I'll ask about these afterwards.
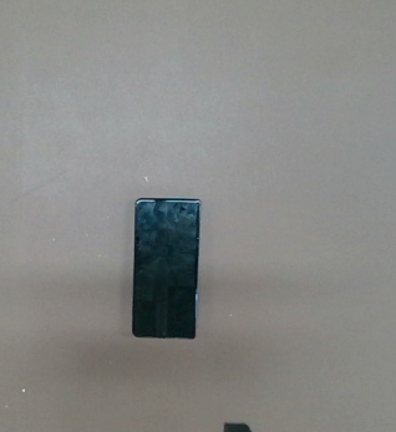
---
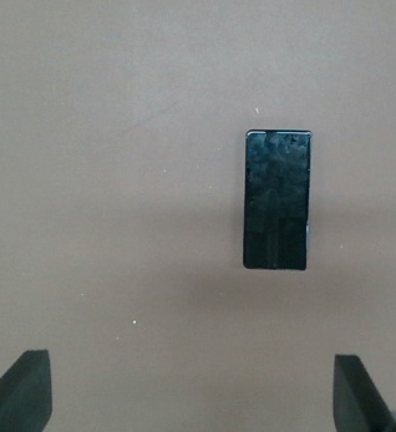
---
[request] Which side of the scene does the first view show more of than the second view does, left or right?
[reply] Right.
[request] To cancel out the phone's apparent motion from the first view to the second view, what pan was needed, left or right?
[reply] Right.
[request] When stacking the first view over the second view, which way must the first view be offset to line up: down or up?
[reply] Up.
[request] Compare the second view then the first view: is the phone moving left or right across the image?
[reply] Left.
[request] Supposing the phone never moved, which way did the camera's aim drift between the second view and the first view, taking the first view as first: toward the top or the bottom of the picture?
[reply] The bottom.
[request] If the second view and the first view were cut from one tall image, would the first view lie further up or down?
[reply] Up.
